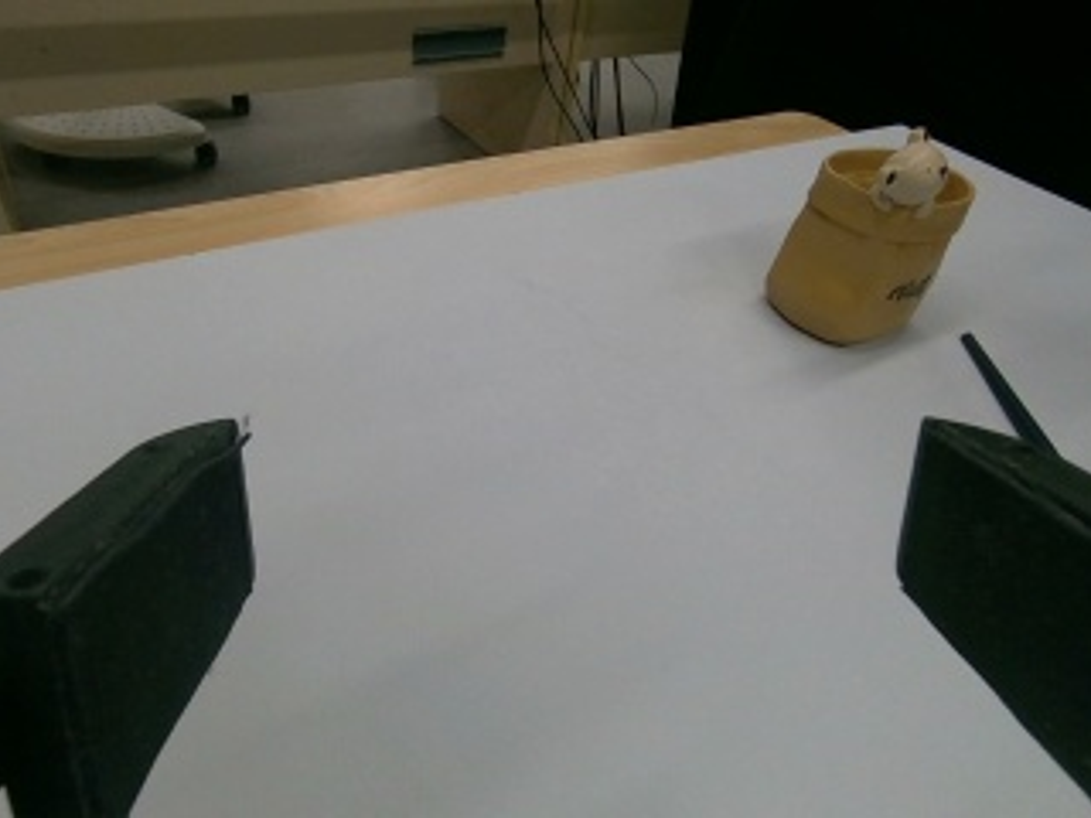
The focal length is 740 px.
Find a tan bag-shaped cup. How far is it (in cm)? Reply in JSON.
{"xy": [867, 243], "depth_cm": 34.4}
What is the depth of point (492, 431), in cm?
30.8
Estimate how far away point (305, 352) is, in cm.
33.7
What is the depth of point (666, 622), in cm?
24.6
